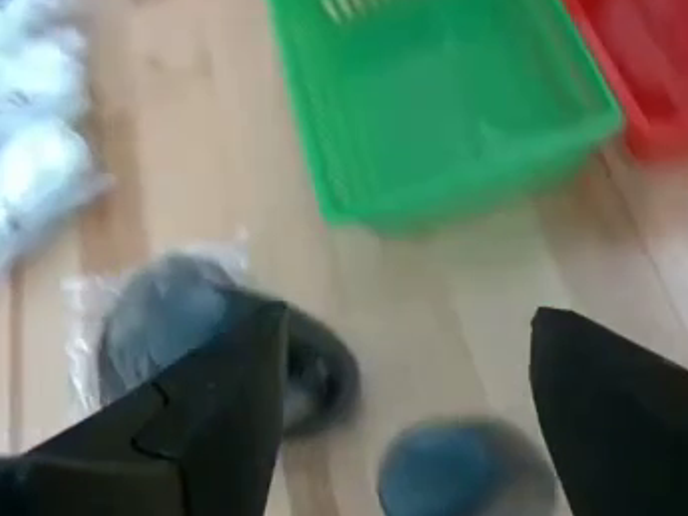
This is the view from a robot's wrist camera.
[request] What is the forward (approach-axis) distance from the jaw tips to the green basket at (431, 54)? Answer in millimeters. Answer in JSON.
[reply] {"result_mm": 230}
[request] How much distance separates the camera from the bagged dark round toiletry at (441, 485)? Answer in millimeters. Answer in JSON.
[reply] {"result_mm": 145}
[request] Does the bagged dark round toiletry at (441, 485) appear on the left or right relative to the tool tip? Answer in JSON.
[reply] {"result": "right"}
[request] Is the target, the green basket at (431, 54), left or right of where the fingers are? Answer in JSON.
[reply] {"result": "right"}
